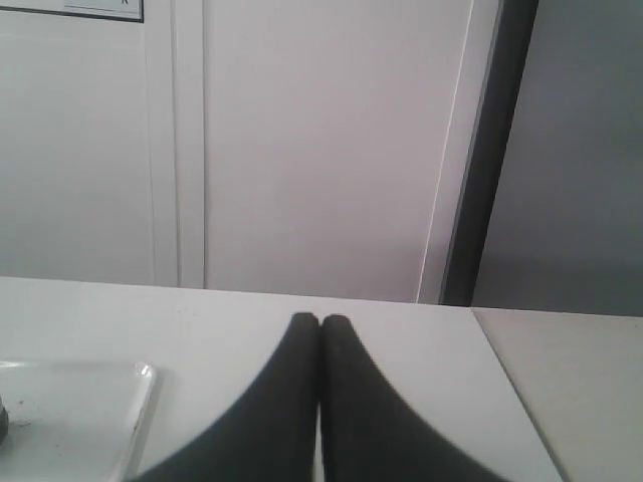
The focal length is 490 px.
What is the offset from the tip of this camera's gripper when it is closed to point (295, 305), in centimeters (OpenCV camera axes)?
(-3.6, 9.7, 61.2)

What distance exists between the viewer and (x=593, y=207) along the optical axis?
834mm

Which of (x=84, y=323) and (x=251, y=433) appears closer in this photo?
(x=251, y=433)

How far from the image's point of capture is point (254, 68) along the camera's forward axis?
2.669 ft

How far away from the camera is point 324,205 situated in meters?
0.885

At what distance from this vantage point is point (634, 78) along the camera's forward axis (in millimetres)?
761

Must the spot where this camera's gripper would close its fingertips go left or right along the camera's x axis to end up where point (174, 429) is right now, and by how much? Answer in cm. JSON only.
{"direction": "left", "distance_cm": 14.8}

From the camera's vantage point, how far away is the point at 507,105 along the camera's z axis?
78.5cm

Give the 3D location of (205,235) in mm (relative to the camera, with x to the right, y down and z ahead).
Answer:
(-213, 31, 914)

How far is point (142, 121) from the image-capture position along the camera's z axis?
0.846 m

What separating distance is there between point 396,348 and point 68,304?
0.460 meters

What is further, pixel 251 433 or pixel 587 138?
pixel 587 138

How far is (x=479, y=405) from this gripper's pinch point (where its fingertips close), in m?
0.509

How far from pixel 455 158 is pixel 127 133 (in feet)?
1.852

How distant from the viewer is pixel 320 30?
31.14 inches

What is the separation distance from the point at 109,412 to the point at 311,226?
0.468 m

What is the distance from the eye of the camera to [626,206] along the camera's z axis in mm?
830

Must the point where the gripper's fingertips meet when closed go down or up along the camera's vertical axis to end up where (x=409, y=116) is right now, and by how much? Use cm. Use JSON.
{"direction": "up", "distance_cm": 20.2}

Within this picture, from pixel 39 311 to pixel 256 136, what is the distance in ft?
1.374

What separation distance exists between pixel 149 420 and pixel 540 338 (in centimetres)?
51.2

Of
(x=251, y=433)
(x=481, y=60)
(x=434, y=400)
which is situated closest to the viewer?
(x=251, y=433)

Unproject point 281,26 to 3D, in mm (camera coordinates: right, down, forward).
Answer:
(-62, -305, 791)

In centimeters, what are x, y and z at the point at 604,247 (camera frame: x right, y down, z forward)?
(48.5, 5.0, 85.6)

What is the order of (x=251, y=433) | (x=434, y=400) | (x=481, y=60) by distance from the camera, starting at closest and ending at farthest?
(x=251, y=433), (x=434, y=400), (x=481, y=60)

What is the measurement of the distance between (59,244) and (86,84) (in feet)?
0.992

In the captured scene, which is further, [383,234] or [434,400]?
[383,234]

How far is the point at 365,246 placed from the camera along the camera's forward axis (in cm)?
90.7
